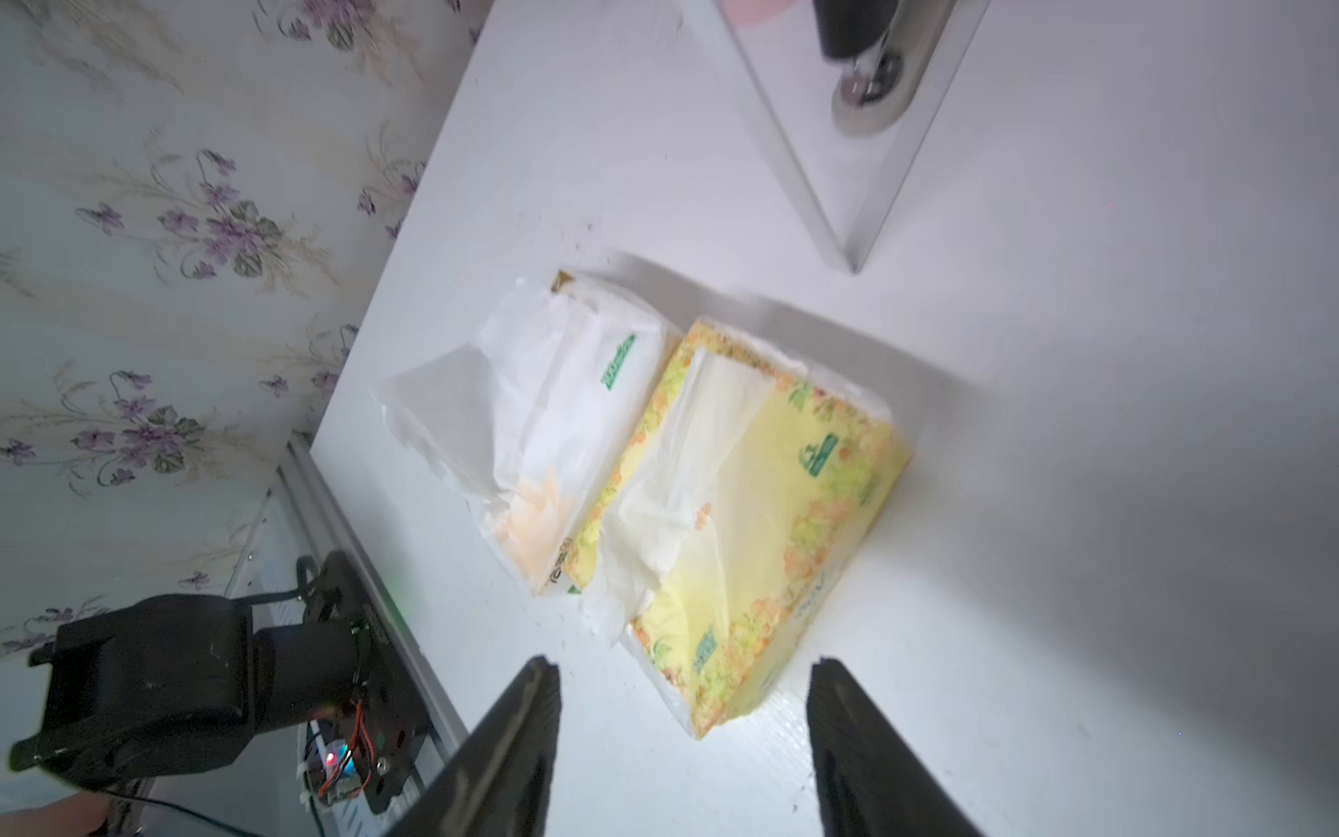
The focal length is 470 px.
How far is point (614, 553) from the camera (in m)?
0.187
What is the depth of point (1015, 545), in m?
0.164
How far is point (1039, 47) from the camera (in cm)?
19.5
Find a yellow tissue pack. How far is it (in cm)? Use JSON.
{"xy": [736, 507], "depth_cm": 17.1}
